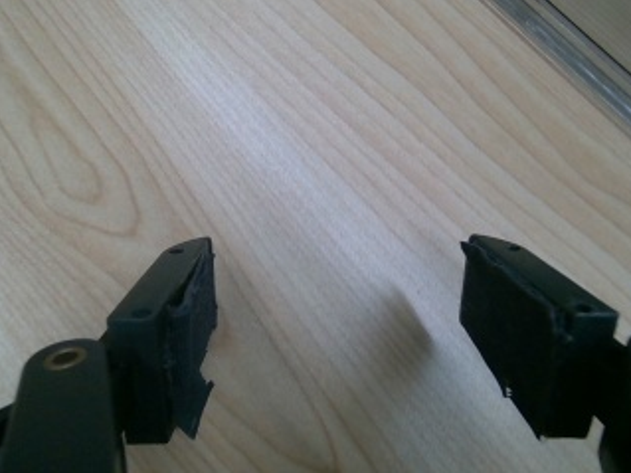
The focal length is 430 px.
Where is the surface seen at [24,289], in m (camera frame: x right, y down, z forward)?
(-0.069, 0.013, 0.100)

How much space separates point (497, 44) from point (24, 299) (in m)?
0.172

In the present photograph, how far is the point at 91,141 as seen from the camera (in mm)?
116

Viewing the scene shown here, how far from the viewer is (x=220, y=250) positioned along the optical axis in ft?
0.370

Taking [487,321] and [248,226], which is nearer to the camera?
[487,321]

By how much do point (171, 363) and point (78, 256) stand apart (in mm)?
55

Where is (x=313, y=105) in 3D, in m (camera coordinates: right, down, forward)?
(-0.001, -0.041, 0.135)

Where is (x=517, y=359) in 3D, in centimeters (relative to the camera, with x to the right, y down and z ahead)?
(3.6, 2.2, 7.7)

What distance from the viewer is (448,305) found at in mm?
120

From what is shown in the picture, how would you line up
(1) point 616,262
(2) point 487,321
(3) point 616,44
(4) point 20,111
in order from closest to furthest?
(2) point 487,321, (4) point 20,111, (1) point 616,262, (3) point 616,44

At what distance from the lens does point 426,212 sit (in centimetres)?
12.9

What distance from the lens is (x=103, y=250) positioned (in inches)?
4.20

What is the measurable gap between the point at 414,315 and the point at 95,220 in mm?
87

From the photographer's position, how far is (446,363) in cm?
11.4

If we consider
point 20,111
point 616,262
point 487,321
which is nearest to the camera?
point 487,321

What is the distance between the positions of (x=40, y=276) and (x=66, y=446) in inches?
2.64

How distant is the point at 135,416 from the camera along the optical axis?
0.065m

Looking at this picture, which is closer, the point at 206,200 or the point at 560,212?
the point at 206,200

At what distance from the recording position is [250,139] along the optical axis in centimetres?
12.6

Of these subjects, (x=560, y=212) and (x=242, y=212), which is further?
(x=560, y=212)

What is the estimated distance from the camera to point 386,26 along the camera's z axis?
6.02 inches

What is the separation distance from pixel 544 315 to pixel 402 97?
95 millimetres

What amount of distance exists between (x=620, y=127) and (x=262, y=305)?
0.144 m
